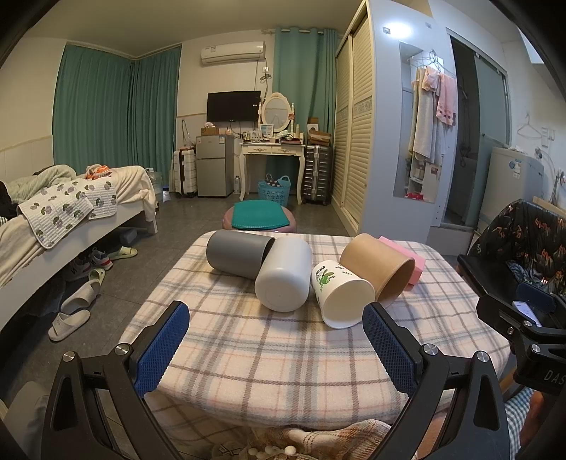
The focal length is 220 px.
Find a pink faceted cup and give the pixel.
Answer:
(417,272)

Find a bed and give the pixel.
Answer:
[53,226]

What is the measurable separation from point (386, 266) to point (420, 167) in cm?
142.5

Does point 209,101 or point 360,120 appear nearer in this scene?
point 360,120

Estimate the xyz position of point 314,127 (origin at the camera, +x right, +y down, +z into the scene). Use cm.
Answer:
(49.1, -145.8, 246.0)

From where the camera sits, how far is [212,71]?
226.3cm

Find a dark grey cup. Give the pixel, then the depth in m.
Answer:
[237,253], 0.322 m

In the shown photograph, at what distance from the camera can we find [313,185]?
2444 millimetres

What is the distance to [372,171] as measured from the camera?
1269 millimetres

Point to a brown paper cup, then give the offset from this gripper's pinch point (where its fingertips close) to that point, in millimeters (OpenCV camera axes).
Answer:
(378, 269), offset (132, 0, 125)

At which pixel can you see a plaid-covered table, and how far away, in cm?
(247, 354), 21.8 cm

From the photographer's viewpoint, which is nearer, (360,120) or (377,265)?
(377,265)

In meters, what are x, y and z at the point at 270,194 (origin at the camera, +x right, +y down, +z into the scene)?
(-0.048, -0.459, 2.044)

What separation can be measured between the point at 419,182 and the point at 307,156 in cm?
136.3

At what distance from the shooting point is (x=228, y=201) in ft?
8.457

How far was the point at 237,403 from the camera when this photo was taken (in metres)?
0.162

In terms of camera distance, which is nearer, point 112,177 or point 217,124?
point 112,177

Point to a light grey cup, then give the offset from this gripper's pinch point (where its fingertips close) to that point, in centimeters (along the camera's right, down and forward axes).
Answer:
[283, 280], offset (0.9, 1.0, 12.6)

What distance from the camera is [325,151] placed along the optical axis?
2.274m

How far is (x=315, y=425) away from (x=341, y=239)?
0.408 m

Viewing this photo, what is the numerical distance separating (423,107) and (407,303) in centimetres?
142.6

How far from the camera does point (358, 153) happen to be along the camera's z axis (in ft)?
5.240

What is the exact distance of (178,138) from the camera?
2740mm
